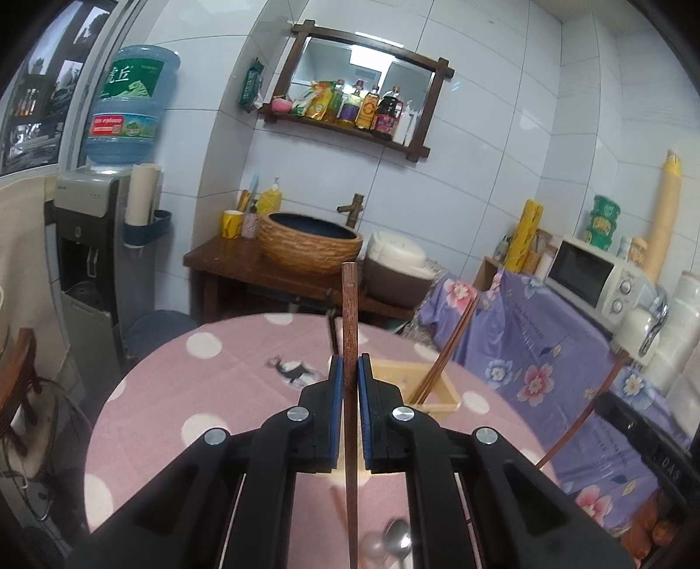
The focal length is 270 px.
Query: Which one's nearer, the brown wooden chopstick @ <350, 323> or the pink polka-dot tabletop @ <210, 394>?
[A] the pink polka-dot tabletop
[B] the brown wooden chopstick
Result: [B] the brown wooden chopstick
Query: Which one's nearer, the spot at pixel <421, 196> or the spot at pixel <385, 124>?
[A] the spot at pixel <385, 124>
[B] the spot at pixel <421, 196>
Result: [A] the spot at pixel <385, 124>
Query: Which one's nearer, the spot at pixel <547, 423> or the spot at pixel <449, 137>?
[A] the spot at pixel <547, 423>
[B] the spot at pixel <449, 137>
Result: [A] the spot at pixel <547, 423>
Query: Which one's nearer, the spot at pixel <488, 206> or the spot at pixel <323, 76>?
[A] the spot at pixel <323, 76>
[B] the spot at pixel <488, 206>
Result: [A] the spot at pixel <323, 76>
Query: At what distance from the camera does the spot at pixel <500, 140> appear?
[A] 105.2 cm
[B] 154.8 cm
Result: [A] 105.2 cm
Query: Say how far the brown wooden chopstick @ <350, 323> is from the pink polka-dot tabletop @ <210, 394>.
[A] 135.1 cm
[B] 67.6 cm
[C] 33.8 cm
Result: [C] 33.8 cm
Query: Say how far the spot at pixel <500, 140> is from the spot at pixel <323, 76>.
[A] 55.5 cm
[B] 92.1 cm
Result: [B] 92.1 cm
